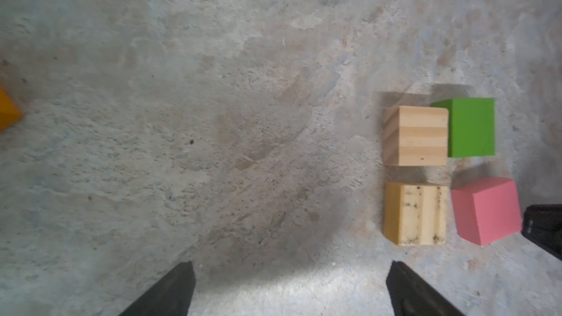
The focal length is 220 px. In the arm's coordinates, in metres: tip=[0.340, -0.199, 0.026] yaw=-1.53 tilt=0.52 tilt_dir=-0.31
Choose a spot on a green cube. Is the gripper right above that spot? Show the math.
Green cube: at (471, 112)
Going straight down, the gripper lands at: (281, 252)
Error right in the image ≈ 0.103 m
Error up in the image ≈ 0.070 m
Image right, in the arm's axes = (cos(yaw), sin(yaw)) = (cos(-1.53), sin(-1.53)) = (0.041, -0.999)
Image up, in the arm's axes = (-sin(yaw), cos(yaw)) = (0.999, 0.041)
Move = error right × image right + error up × image up = 0.103 × (0.041, -0.999) + 0.070 × (0.999, 0.041) = (0.074, -0.100) m
New position = tip + move = (0.340, -0.199) + (0.074, -0.100) = (0.414, -0.299) m
Length of the move = √(0.074² + (-0.100)²) = 0.124 m
Lined up (within 0.02 m)? 0.124 ≥ 0.02, so no
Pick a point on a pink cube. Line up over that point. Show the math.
Pink cube: at (486, 204)
Going straight down, the gripper lands at: (281, 252)
Error right in the image ≈ 0.115 m
Error up in the image ≈ 0.022 m
Image right, in the arm's axes = (cos(yaw), sin(yaw)) = (cos(-1.53), sin(-1.53)) = (0.041, -0.999)
Image up, in the arm's axes = (-sin(yaw), cos(yaw)) = (0.999, 0.041)
Move = error right × image right + error up × image up = 0.115 × (0.041, -0.999) + 0.022 × (0.999, 0.041) = (0.027, -0.114) m
New position = tip + move = (0.340, -0.199) + (0.027, -0.114) = (0.367, -0.313) m
Length of the move = √(0.027² + (-0.114)²) = 0.117 m
Lined up to begin with (within 0.02 m)? 0.117 ≥ 0.02, so no
